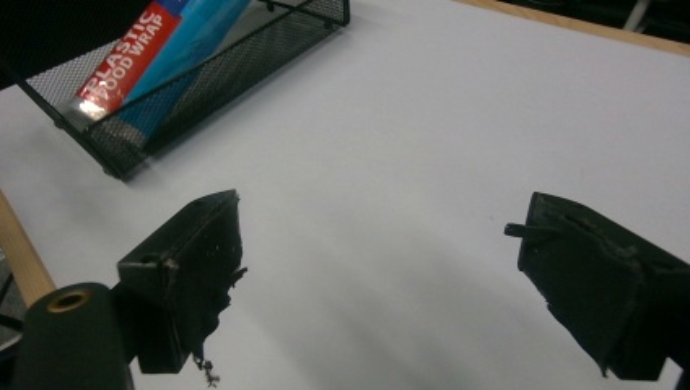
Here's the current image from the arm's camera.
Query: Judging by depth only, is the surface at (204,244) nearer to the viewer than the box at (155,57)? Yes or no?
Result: yes
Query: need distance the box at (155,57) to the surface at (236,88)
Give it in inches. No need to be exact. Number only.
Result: 3
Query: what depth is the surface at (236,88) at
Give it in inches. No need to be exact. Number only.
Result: 14
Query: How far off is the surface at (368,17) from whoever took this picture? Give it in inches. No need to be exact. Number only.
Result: 17
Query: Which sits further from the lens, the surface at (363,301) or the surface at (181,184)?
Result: surface at (181,184)
